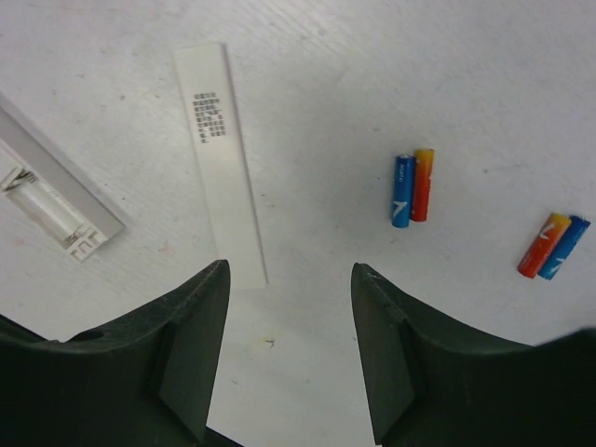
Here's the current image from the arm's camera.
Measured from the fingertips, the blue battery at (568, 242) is 0.18 meters away.
